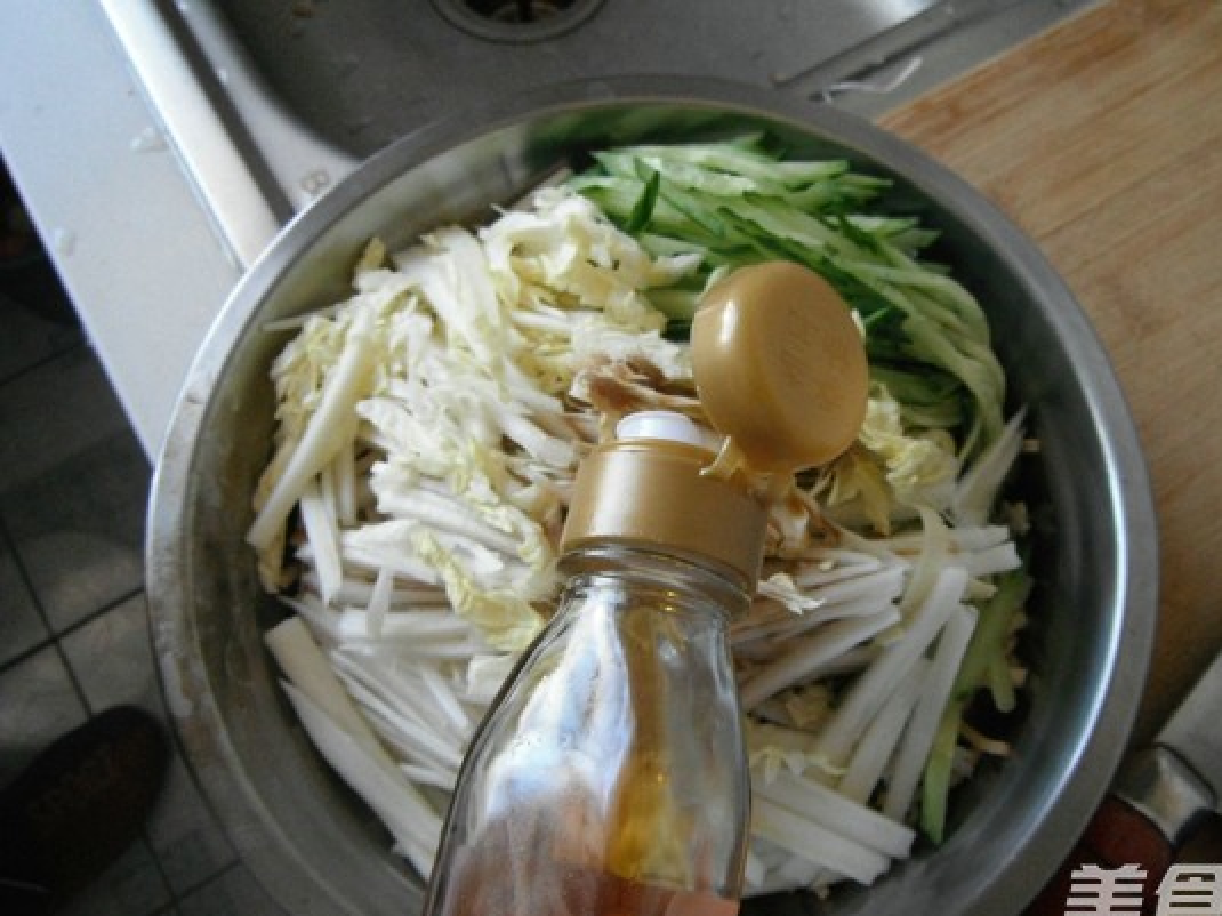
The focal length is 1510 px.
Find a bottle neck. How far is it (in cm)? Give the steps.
Pixel: (654, 574)
Edge pixels: (563, 556), (748, 595)
Size in pixels = √((748 - 563)² + (595 - 556)²) = 189 px
Physical size ≈ 3.2 cm
Depth = focal length × physical size / size in pixels = 1510 × 3.2 / 189 = 25.6 cm
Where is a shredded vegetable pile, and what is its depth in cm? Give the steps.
Pixel: (515, 426)
Edge pixels: (282, 419), (1028, 583)
Size in pixels = √((1028 - 282)² + (583 - 419)²) = 764 px
Physical size ≈ 18.6 cm
Depth = focal length × physical size / size in pixels = 1510 × 18.6 / 764 = 36.8 cm
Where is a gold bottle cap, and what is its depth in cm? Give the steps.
Pixel: (750, 403)
Edge pixels: (572, 549), (839, 298)
Size in pixels = √((839 - 572)² + (549 - 298)²) = 366 px
Physical size ≈ 6.0 cm
Depth = focal length × physical size / size in pixels = 1510 × 6.0 / 366 = 24.8 cm
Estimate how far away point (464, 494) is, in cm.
35.3
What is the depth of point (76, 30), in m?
0.45
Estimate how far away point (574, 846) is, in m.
0.25
